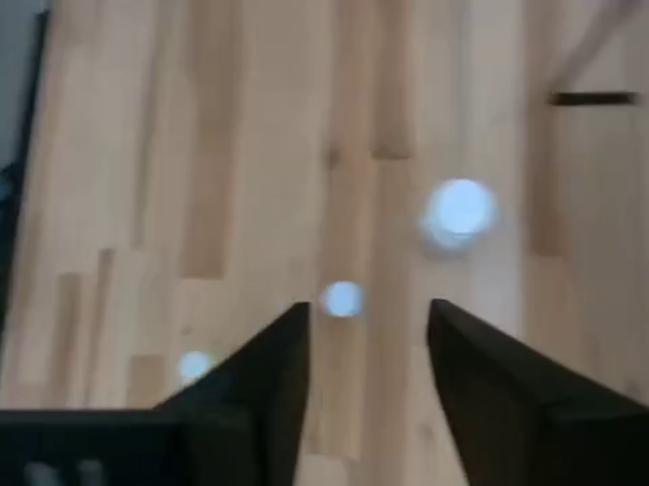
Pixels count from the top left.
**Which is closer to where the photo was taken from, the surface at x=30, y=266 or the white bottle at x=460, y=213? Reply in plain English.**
The white bottle at x=460, y=213 is closest.

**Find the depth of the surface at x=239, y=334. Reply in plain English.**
Its depth is about 0.403m.

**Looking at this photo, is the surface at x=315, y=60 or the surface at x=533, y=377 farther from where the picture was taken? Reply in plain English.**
My answer is the surface at x=315, y=60.

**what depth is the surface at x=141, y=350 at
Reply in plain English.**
0.417m or so.

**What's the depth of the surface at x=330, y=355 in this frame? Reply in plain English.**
That's 0.385m.

